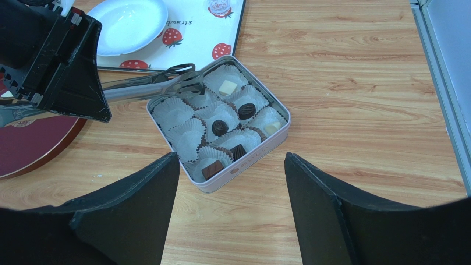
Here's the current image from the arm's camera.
Report the distance the paper cup at pixel <185, 136> lies ahead of the fingertips along the gripper's heading. About 6.7 inches along the axis.
Which way to the paper cup at pixel <185, 136> from the tool tip, left or right? The paper cup at pixel <185, 136>? left.
